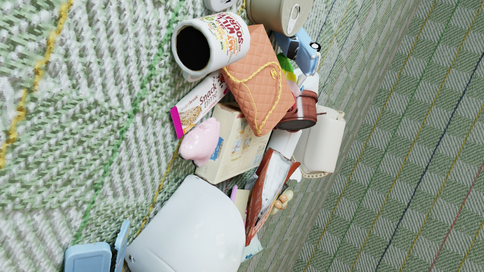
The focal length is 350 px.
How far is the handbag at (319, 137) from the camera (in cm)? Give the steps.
Endpoints: (327, 106), (308, 178)
Actual span ≈ 21.4 cm
Apparent span = √((327 - 308)² + (178 - 106)²) = 74 px
Depth = focal length × actual span / apparent span = 350 × 21.4 / 74 = 101.2 cm
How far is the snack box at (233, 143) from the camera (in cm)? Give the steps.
Endpoints: (236, 102), (211, 184)
Actual span ≈ 18.3 cm
Apparent span = √((236 - 211)² + (184 - 102)²) = 86 px
Depth = focal length × actual span / apparent span = 350 × 18.3 / 86 = 74.5 cm
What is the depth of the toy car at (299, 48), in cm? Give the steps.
Endpoints: (273, 32), (314, 73)
Actual span ≈ 11.6 cm
Apparent span = √((314 - 273)² + (73 - 32)²) = 58 px
Depth = focal length × actual span / apparent span = 350 × 11.6 / 58 = 70.0 cm
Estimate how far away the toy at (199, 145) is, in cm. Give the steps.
Endpoints: (212, 117), (189, 159)
Actual span ≈ 8.6 cm
Apparent span = √((212 - 189)² + (159 - 117)²) = 48 px
Depth = focal length × actual span / apparent span = 350 × 8.6 / 48 = 62.7 cm
